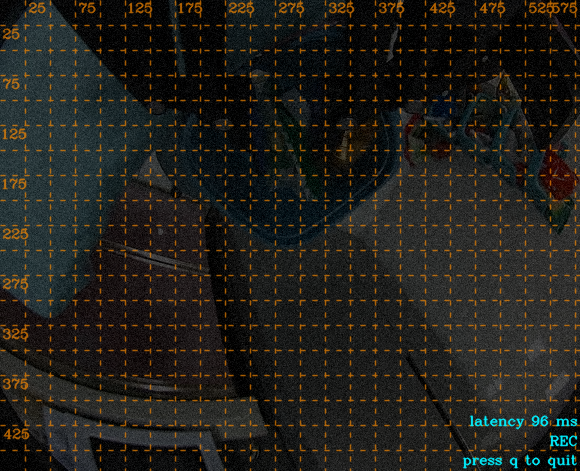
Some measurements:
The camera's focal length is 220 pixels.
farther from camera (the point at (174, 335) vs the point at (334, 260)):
point at (334, 260)
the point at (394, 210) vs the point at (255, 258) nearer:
point at (255, 258)
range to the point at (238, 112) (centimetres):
7.4
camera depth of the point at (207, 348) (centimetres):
38.3
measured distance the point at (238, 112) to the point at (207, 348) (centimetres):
46.0
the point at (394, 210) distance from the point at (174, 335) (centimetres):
133.4
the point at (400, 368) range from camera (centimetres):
50.9
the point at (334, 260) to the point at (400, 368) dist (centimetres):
51.5
